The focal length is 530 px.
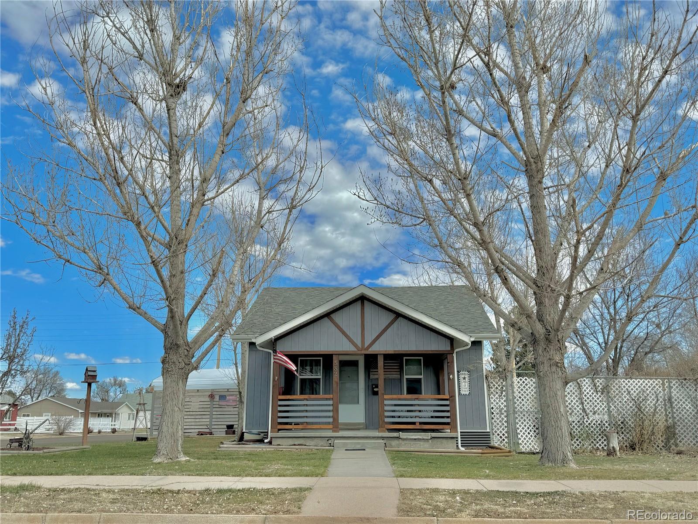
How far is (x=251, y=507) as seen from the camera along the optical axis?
6203 millimetres

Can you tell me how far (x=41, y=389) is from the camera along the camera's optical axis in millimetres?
44531

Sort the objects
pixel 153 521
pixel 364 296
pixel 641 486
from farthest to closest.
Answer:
1. pixel 364 296
2. pixel 641 486
3. pixel 153 521

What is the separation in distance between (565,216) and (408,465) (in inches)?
215

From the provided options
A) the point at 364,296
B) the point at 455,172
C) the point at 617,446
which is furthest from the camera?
the point at 364,296

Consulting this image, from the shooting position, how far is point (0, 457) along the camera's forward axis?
1269 cm

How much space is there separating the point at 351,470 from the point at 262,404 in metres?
7.55

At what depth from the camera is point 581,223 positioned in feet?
30.4

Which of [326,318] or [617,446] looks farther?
[326,318]

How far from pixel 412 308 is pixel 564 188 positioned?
6.55m

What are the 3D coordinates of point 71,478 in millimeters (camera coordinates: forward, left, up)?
(8164, 4279, -3331)

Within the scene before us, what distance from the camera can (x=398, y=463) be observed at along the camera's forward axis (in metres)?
10.5

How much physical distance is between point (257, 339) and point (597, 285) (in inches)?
376

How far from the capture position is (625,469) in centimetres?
935

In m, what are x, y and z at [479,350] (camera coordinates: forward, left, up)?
(16.45, -4.04, -2.76)

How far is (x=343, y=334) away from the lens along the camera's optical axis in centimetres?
1548

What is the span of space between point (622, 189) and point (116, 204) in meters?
8.94

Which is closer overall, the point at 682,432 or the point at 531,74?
the point at 531,74

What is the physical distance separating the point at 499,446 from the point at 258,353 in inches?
308

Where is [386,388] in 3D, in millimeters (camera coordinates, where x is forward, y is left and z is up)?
(16750, -1179, -3993)

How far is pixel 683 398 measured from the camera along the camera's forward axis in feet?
47.5

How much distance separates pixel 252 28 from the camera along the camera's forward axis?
11.8 meters

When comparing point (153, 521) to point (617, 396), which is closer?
point (153, 521)
